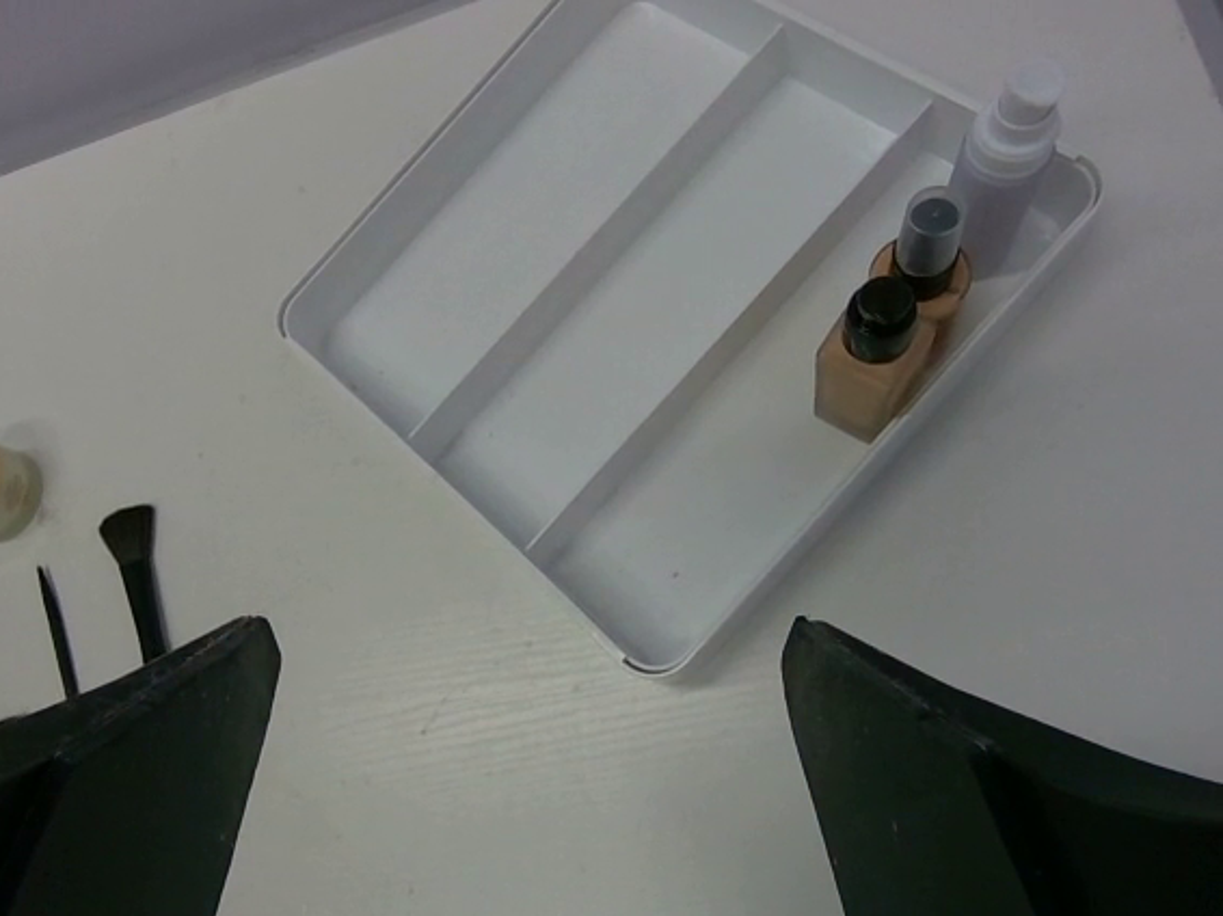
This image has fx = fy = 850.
For someone behind the camera facing the same way, is the black cap @ (880, 318) on their left-hand side?

no

After a quarter turn to the left, which edge would the black cap @ (880, 318) be closer to, the top or bottom?

top

